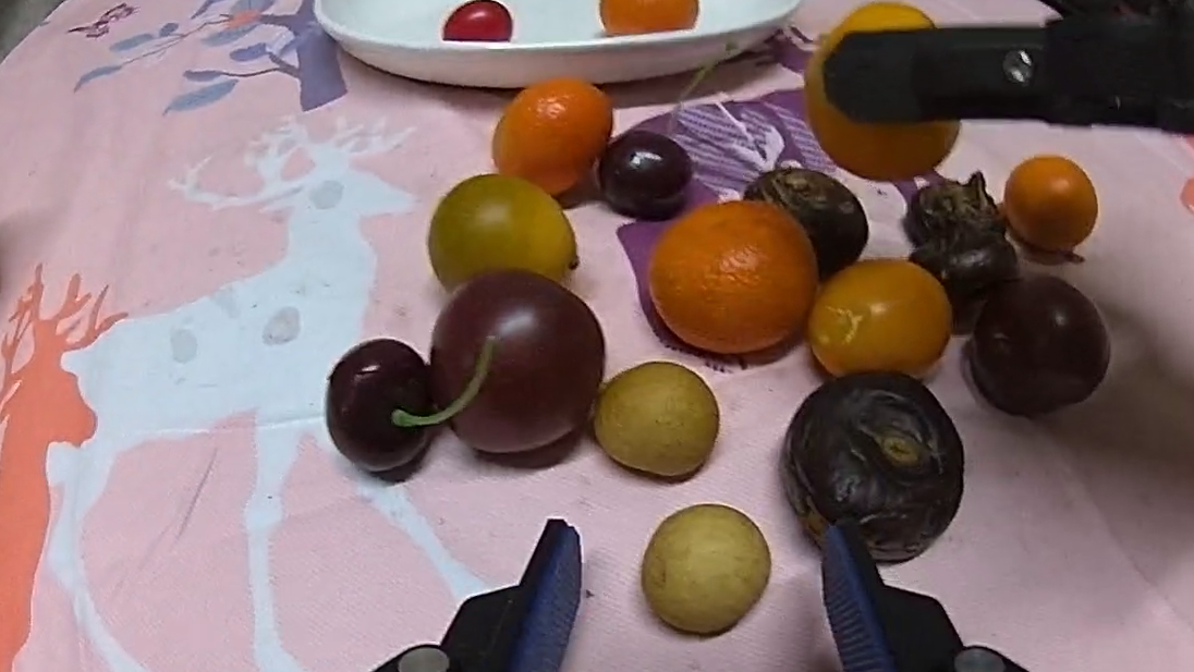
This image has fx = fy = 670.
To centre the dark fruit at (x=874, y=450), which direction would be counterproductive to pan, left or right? left
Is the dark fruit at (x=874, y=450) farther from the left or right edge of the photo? left
